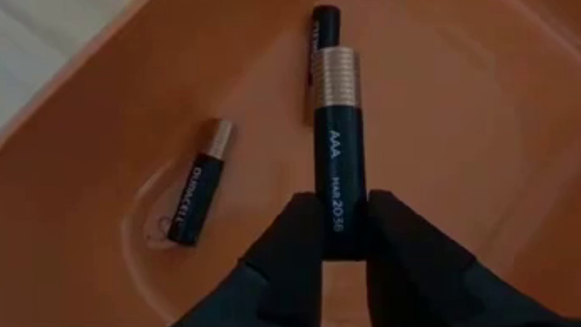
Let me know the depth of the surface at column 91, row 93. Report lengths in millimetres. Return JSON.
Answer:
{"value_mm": 121}
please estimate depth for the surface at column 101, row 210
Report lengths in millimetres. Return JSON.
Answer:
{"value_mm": 173}
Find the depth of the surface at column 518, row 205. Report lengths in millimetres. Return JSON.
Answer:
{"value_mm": 198}
